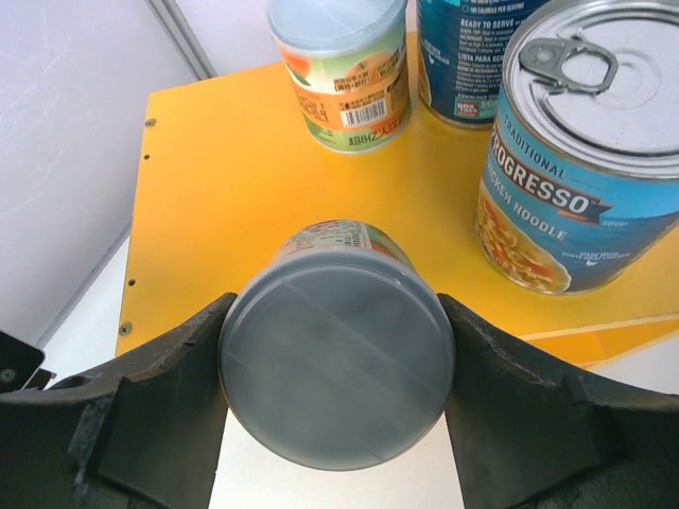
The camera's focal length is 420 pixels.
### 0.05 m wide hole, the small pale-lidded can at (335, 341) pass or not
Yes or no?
No.

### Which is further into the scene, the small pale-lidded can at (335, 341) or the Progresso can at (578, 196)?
The Progresso can.

